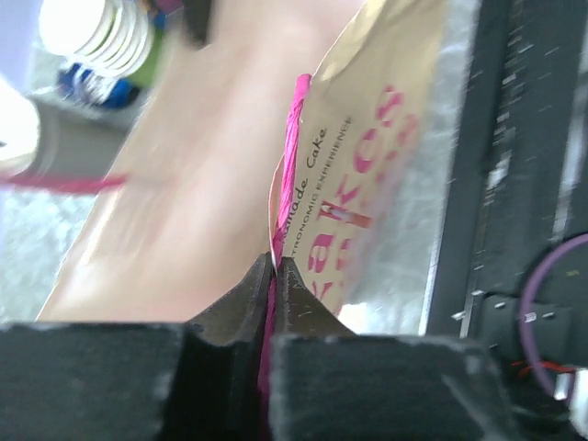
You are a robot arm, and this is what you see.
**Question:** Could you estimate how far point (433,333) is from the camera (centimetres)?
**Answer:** Point (433,333) sits about 37.3cm away.

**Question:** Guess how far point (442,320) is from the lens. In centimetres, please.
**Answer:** 37.1cm or so.

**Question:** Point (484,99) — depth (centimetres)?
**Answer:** Somewhere near 36.6cm.

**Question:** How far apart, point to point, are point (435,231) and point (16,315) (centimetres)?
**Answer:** About 67.6cm, straight-line.

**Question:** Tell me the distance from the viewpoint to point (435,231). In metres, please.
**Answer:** About 0.376m from the camera.

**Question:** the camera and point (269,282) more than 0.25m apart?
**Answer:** nope

